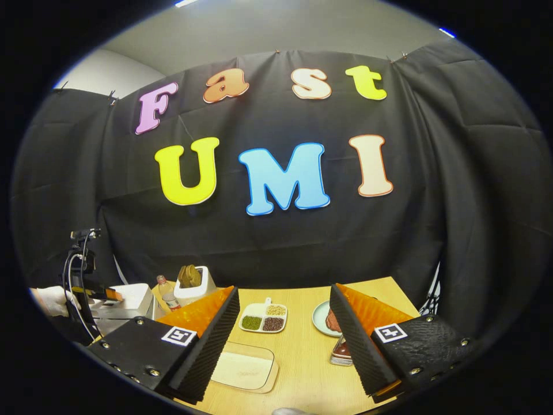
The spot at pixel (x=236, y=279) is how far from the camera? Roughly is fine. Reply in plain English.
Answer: About 31 in.
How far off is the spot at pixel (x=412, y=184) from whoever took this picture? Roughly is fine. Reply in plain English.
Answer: About 28 in from the camera.
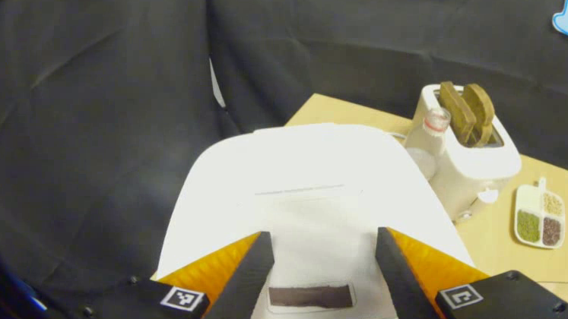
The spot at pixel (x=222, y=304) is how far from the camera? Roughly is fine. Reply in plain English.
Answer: About 3 in.
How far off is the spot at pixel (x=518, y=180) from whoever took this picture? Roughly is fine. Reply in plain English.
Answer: About 15 in from the camera.
